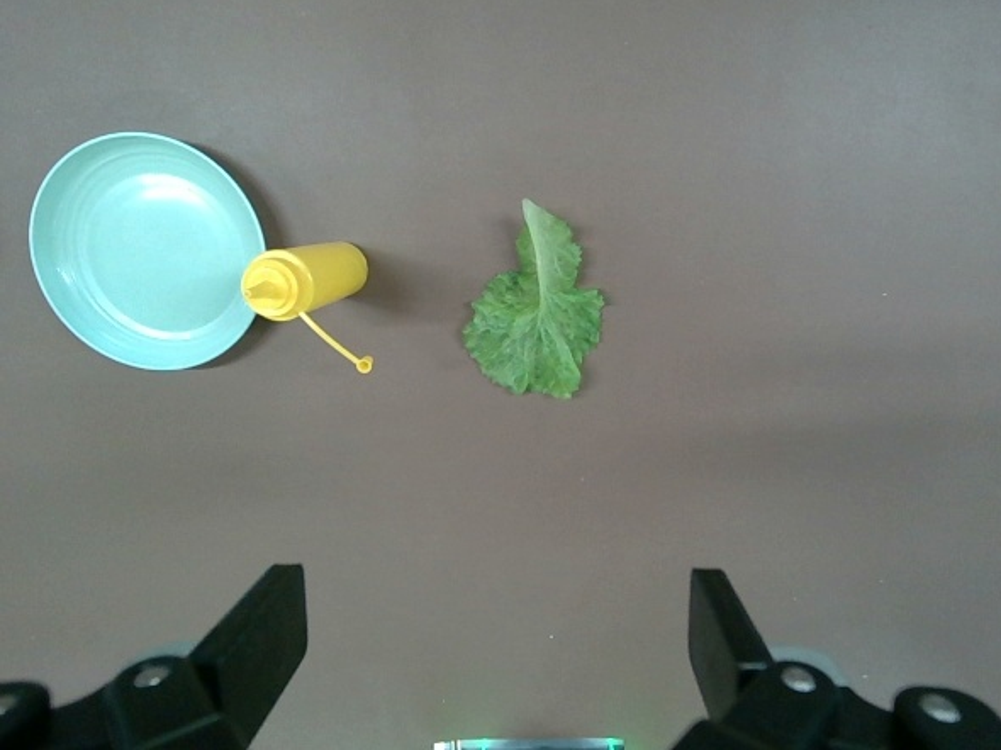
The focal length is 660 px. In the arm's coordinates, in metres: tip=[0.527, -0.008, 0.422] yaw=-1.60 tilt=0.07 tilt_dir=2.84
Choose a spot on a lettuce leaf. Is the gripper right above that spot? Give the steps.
Lettuce leaf: pixel (530, 335)
Spot straight below the gripper: (538, 327)
Offset right in the image ~ -0.008 m
Offset up in the image ~ -0.006 m
Image right, in the arm's axes = (cos(yaw), sin(yaw)) = (cos(-1.60), sin(-1.60)) = (-0.029, -1.000)
Image up, in the arm's axes = (-sin(yaw), cos(yaw)) = (1.000, -0.029)
Move = offset right * image right + offset up * image up = -0.008 * (-0.029, -1.000) + (-0.006) * (1.000, -0.029) = (-0.006, 0.008) m
New position = tip + move = (0.527, -0.008) + (-0.006, 0.008) = (0.521, 0.000) m
Length of the move = sqrt((-0.006)**2 + 0.008**2) = 0.010 m
Lined up (within 0.02 m)? 0.010 < 0.02, so yes
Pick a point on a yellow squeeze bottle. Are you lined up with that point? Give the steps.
Yellow squeeze bottle: pixel (289, 284)
Spot straight below the gripper: (538, 327)
Offset right in the image ~ -0.160 m
Offset up in the image ~ 0.052 m
Image right, in the arm's axes = (cos(yaw), sin(yaw)) = (cos(-1.60), sin(-1.60)) = (-0.029, -1.000)
Image up, in the arm's axes = (-sin(yaw), cos(yaw)) = (1.000, -0.029)
Move = offset right * image right + offset up * image up = -0.160 * (-0.029, -1.000) + 0.052 * (1.000, -0.029) = (0.057, 0.158) m
New position = tip + move = (0.527, -0.008) + (0.057, 0.158) = (0.584, 0.150) m
Length of the move = sqrt(0.057**2 + 0.158**2) = 0.168 m
Lined up (within 0.02 m)? 0.168 >= 0.02, so no
